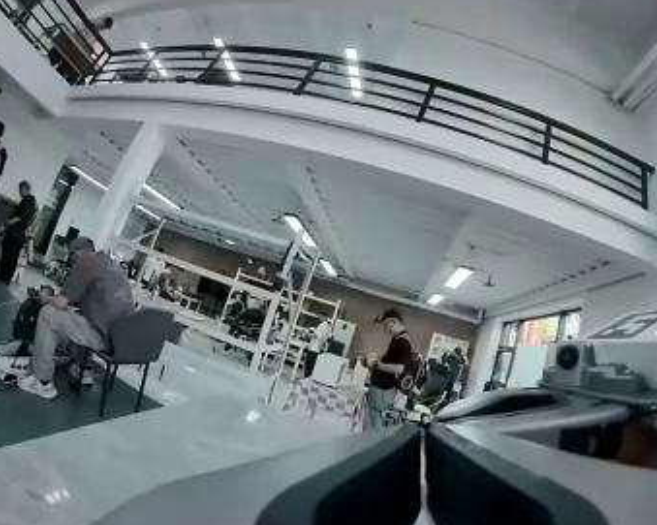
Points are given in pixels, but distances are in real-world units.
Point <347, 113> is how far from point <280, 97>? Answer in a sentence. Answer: I get 0.68 m.
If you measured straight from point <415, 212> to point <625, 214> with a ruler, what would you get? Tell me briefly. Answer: Around 2.30 m.
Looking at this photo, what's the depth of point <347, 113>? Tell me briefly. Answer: 2.39 m from the camera.
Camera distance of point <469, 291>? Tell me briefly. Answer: About 5.11 m from the camera.
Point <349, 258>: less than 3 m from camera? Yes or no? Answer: no
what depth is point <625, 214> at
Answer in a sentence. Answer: That's 1.67 m.
